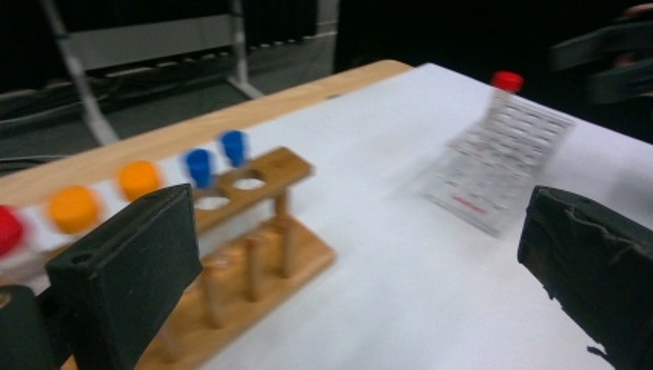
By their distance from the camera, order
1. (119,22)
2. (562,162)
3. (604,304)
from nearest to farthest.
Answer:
(604,304), (562,162), (119,22)

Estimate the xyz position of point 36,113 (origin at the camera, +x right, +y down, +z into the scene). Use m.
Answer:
(-1.329, -0.331, 1.519)

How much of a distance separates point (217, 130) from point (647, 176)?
570 mm

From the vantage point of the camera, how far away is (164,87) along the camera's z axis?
5.962 feet

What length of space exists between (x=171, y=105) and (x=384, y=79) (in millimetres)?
1388

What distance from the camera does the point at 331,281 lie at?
27.3cm

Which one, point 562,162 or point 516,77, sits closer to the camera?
point 516,77

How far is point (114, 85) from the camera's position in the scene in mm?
1729

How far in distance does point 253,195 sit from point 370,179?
0.619ft

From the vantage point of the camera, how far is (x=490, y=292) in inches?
10.89

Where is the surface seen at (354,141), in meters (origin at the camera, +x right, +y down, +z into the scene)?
(0.037, -0.058, 0.438)

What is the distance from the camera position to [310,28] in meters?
2.563

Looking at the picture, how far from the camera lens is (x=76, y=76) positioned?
133.9cm

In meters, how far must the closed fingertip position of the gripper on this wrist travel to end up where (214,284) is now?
0.123

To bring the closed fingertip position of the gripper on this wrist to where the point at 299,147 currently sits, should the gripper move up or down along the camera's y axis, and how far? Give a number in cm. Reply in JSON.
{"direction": "up", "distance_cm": 5.5}

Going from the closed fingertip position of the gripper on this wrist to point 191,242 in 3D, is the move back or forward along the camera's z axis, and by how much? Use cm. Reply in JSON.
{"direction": "back", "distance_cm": 2.8}

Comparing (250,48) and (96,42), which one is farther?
(250,48)

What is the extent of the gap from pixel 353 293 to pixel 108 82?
6.570 feet

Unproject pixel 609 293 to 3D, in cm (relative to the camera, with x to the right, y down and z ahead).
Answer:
(5.4, 2.1, 6.4)

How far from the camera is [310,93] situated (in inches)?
22.85

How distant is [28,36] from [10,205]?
178.3 cm

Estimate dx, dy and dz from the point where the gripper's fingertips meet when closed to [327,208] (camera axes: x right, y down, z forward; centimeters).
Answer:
(-0.9, 1.6, 22.4)

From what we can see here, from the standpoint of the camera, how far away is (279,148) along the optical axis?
26.0 centimetres

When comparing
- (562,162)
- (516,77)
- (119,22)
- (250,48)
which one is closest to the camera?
(516,77)

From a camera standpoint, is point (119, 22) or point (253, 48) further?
point (253, 48)

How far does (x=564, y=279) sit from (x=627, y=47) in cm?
34.2

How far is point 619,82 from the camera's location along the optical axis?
241 mm
